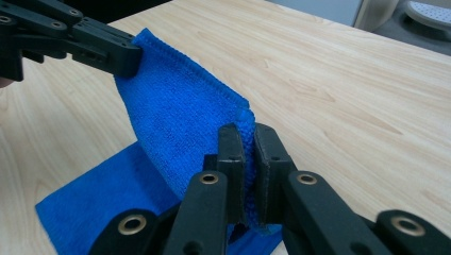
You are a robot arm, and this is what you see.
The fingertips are 94 mm off the table.
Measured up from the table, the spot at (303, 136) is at 0 mm.
